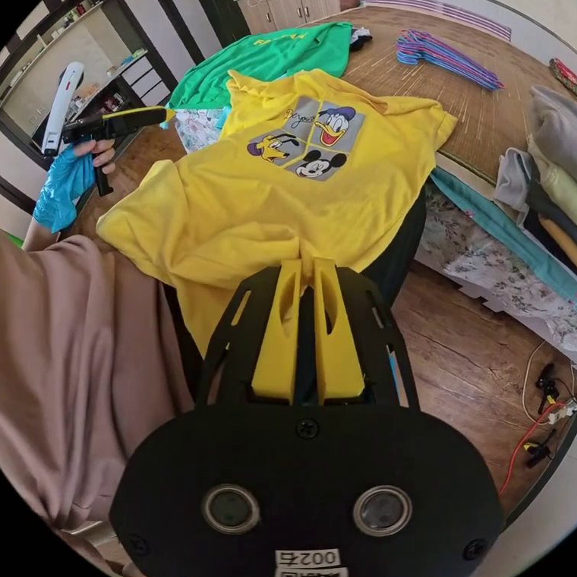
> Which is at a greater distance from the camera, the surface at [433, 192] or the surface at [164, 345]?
surface at [433, 192]
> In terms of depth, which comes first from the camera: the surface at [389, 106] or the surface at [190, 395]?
surface at [190, 395]
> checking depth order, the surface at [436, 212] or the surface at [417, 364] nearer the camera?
surface at [436, 212]
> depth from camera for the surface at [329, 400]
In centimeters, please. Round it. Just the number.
6
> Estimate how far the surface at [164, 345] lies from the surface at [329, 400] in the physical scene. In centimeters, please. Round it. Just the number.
22
